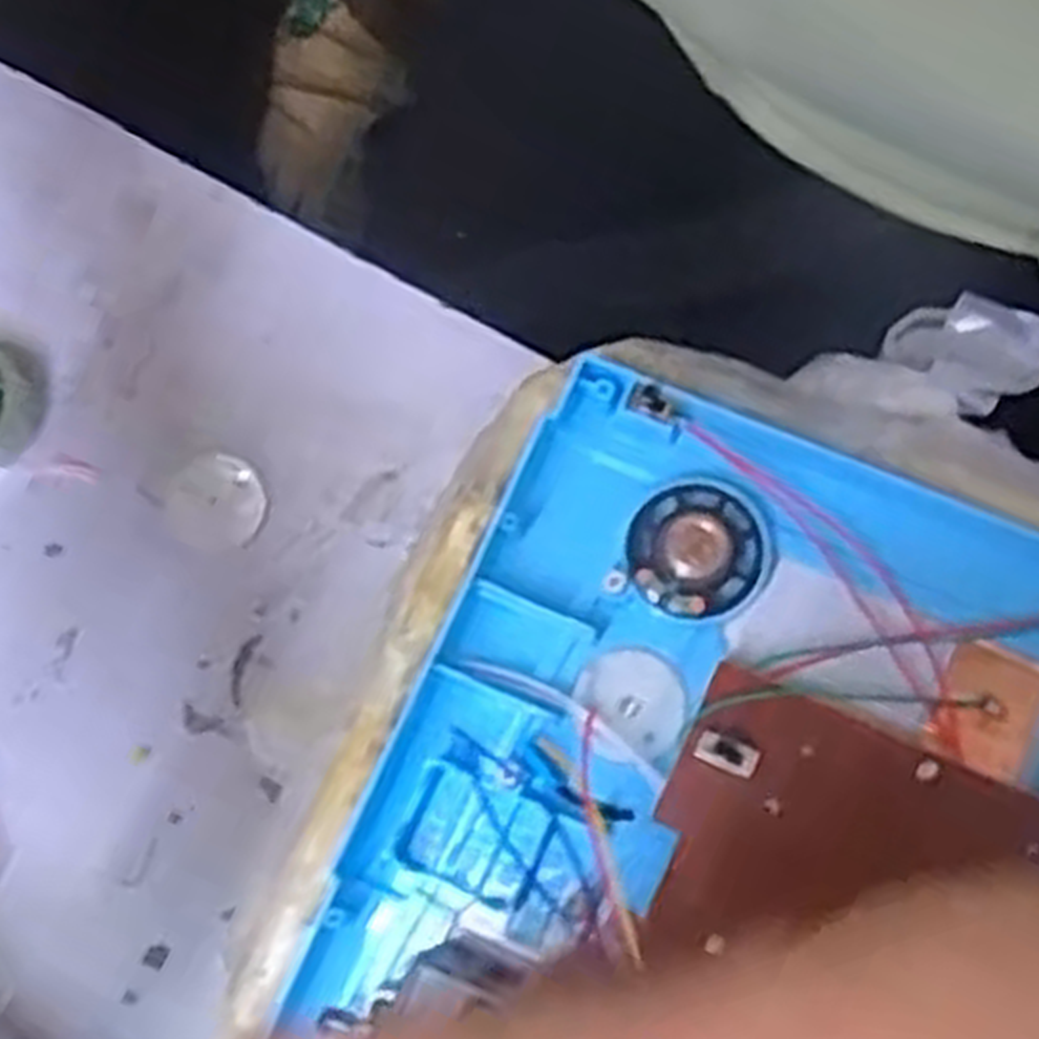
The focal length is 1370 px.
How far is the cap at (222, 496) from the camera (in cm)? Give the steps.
Endpoints: (161, 501), (269, 501)
Actual size ≈ 2.6 cm
Size in pixels = 269 - 161 = 108 px
Depth = focal length · actual size / size in pixels = 1370 · 2.6 / 108 = 33.0 cm
